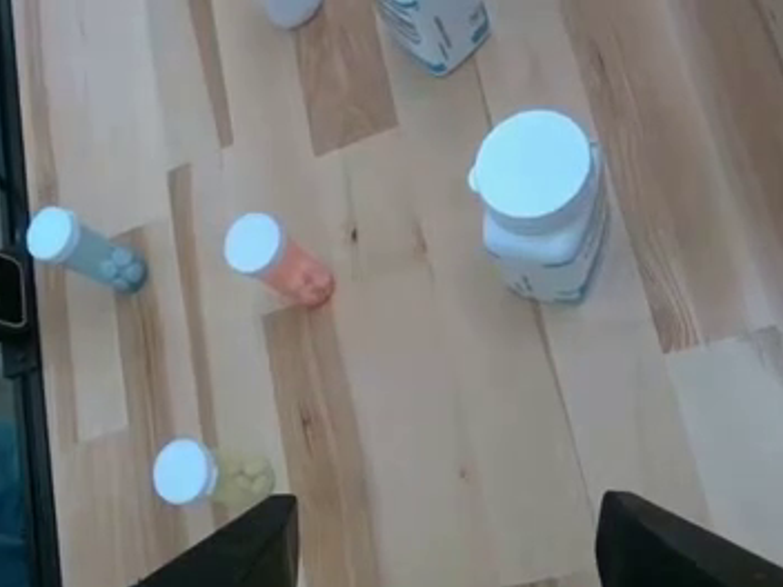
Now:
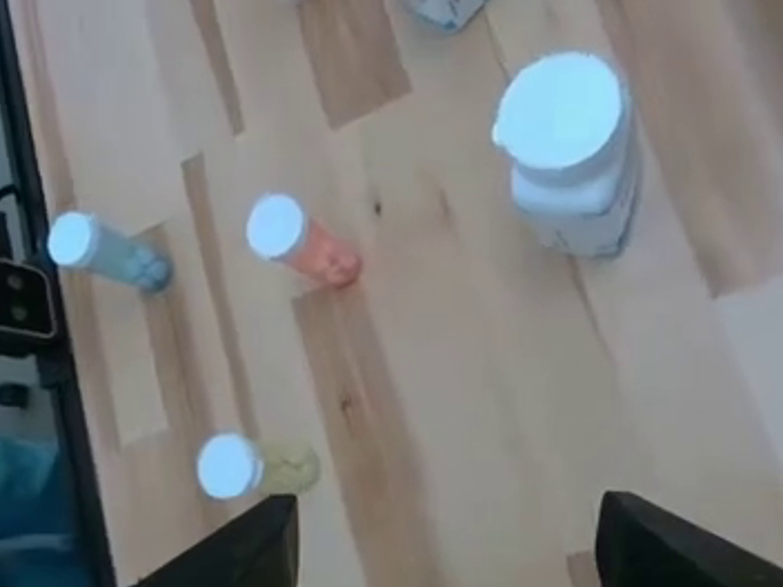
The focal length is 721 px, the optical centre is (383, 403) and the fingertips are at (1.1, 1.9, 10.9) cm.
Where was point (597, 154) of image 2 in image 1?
[565, 208]
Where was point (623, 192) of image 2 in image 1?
[587, 245]
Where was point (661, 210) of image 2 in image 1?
[623, 264]
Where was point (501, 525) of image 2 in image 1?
[445, 553]
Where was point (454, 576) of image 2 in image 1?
out of view
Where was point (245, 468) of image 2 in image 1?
[200, 474]
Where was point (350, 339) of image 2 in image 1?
[316, 358]
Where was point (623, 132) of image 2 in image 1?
[591, 189]
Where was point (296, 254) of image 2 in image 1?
[272, 271]
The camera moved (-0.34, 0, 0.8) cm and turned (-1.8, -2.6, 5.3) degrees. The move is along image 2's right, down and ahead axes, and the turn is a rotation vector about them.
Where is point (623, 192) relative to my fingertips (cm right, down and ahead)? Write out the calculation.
Match in image 1: (587, 245)
Lens distortion: small, but the parallax is too slight for a reliable depth
Estimated depth ≈ 25.6 cm
Right of the camera = (x - centre x) × depth / focal length = (623 - 383) × 25.6 / 721 = 8.5 cm
Down from the camera = (y - centre y) × depth / focal length = (192 - 403) × 25.6 / 721 = -7.5 cm
From the fingertips = (right, down, depth) - fingertips = (8.5, -7.5, 25.6) - (1.1, 1.9, 10.9) = (7.4, -9.4, 14.7) cm
Would closing now pinch that exact spot? no
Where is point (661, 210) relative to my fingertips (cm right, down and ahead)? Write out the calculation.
Match in image 1: (623, 264)
Lens distortion: small
Corrected for the turn = (623, 264) rotated by (1.8, 2.6, -5.3) degrees = (646, 214)
Parallax in x = 646 - 661 = -15 px
Pixels from centre = 646 - 383 = 263 px
Depth = (focal length × move right - pixels from centre × move ahead) / parallax = (721 × (-0.34) - 263 × 0.8) / (-15) = (-245.14 - 210.4) / (-15) = -455.54 / (-15) = 30.4 cm
Right of the camera = (x - centre x) × depth / focal length = (661 - 383) × 30.4 / 721 = 11.7 cm
Down from the camera = (y - centre y) × depth / focal length = (210 - 403) × 30.4 / 721 = -8.1 cm
From the fingertips = (right, down, depth) - fingertips = (11.7, -8.1, 30.4) - (1.1, 1.9, 10.9) = (10.6, -10.0, 19.5) cm
Would closing now pinch that exact spot? no
